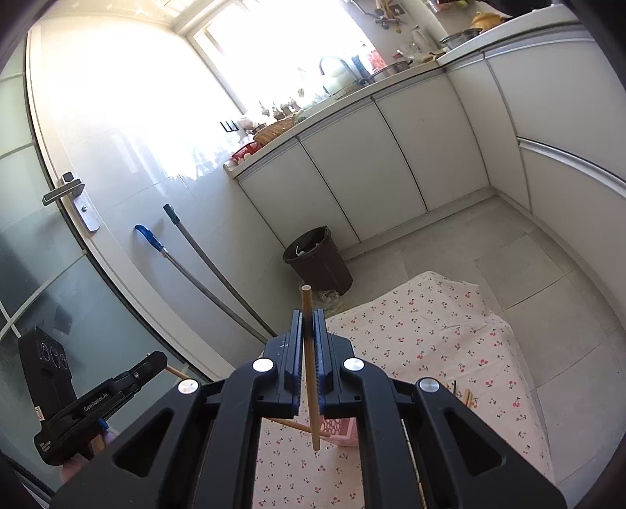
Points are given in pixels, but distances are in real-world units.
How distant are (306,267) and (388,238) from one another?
50.2cm

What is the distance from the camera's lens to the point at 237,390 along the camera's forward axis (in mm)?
65

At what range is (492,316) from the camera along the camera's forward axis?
1.369 ft

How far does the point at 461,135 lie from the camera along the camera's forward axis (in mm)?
873

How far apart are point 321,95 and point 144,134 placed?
1.189 m

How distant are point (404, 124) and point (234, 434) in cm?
118.0

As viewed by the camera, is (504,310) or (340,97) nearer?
(504,310)

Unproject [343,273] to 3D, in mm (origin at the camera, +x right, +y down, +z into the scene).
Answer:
(168, 73, 1159)

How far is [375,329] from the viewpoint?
0.525 metres

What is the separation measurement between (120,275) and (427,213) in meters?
1.297

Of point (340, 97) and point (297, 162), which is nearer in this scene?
point (297, 162)

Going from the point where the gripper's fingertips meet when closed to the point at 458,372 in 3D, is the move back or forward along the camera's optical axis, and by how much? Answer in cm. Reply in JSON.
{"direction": "forward", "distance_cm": 19.8}

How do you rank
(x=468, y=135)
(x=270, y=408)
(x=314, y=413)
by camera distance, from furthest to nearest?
(x=468, y=135), (x=314, y=413), (x=270, y=408)

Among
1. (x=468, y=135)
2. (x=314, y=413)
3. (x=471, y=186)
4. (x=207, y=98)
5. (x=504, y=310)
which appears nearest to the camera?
(x=314, y=413)

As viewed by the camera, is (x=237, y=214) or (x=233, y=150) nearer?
(x=237, y=214)

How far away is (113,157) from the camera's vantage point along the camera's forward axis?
1.868 feet

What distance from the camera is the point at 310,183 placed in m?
1.157

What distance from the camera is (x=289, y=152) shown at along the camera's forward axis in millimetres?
1087

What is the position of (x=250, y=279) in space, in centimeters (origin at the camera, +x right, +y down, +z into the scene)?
(-25.4, 9.2, 102.7)

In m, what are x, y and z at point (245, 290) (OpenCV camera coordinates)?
(-0.262, 0.134, 0.971)

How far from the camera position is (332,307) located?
42.44 inches

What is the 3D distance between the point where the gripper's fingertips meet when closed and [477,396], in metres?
0.355

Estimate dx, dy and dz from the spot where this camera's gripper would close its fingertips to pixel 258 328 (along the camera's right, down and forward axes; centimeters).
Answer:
(-20.4, 24.7, 80.1)

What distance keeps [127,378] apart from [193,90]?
1.616m

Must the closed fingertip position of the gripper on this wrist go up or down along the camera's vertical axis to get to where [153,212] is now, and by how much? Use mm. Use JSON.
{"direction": "up", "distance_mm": 192}

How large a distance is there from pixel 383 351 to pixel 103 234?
2.247 feet

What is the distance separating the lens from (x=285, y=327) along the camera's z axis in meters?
1.094
